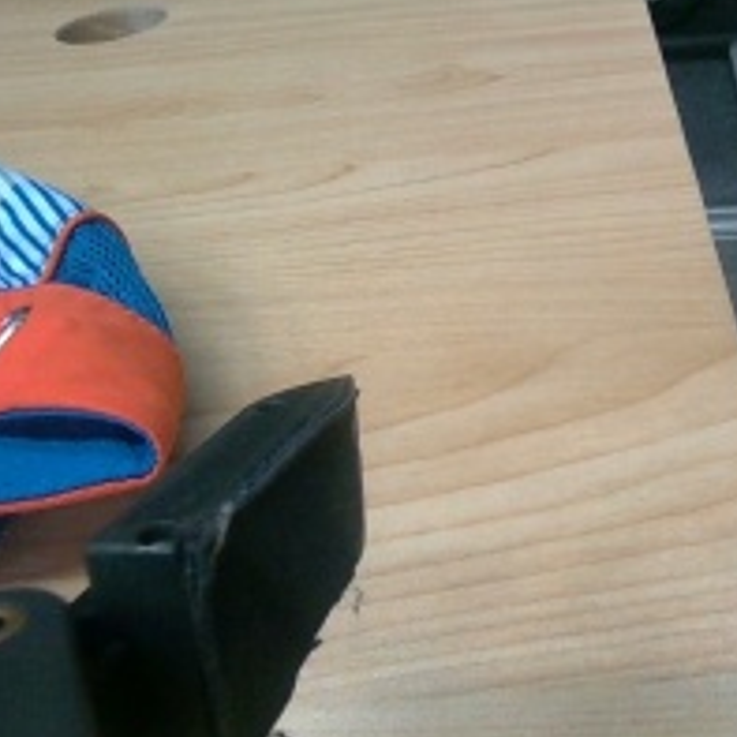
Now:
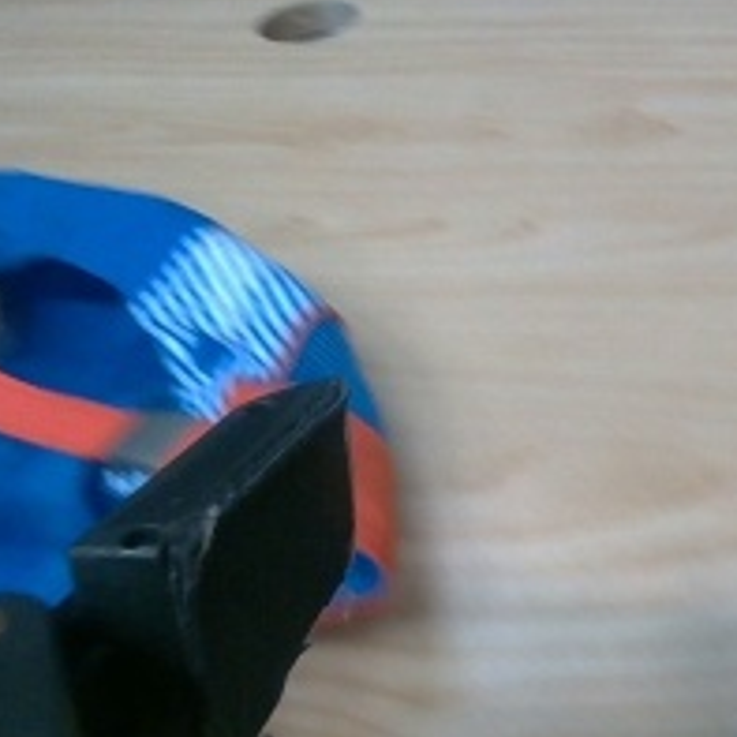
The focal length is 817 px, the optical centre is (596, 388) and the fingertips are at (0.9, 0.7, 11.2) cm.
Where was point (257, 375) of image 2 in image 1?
[12, 288]
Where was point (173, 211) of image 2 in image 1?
out of view
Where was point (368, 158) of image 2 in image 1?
[173, 130]
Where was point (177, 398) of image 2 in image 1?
out of view
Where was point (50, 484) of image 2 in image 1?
out of view
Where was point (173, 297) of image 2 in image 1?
out of view
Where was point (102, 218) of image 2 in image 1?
out of view
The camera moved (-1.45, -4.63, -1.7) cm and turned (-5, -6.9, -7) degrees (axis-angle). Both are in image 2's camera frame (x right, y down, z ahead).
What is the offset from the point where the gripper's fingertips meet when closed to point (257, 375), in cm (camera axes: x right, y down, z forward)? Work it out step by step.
Match in image 1: (12, 288)
Lens distortion: small
Corrected for the turn = (12, 288) rotated by (5, 6.9, 7) degrees = (160, 164)
Parallax in y = 164 - 375 = -211 px
Pixels from centre = 164 - 388 = -224 px
Depth = (focal length × move down - pixels from centre × move ahead) / parallax = (817 × (-4.63) - (-224) × (-1.7)) / (-211) = (-3782.71 - 380.8) / (-211) = -4163.51 / (-211) = 19.7 cm
Right of the camera = (x - centre x) × depth / focal length = (257 - 596) × 19.7 / 817 = -8.2 cm
Down from the camera = (y - centre y) × depth / focal length = (375 - 388) × 19.7 / 817 = -0.3 cm
From the fingertips = (right, down, depth) - fingertips = (-8.2, -0.3, 19.7) - (0.9, 0.7, 11.2) = (-9.1, -1.0, 8.5) cm
If I closed now, would that point be between the fingertips? no
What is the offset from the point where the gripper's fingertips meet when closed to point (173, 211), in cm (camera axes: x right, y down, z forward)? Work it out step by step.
Match in image 1: out of view, so can't triangulate
Depth ≈ 22.1 cm
Right of the camera = (x - centre x) × depth / focal length = (173 - 596) × 22.1 / 817 = -11.4 cm
Down from the camera = (y - centre y) × depth / focal length = (211 - 388) × 22.1 / 817 = -4.8 cm
From the fingertips = (right, down, depth) - fingertips = (-11.4, -4.8, 22.1) - (0.9, 0.7, 11.2) = (-12.3, -5.5, 10.9) cm
If I closed now, would that point be between the fingertips? no
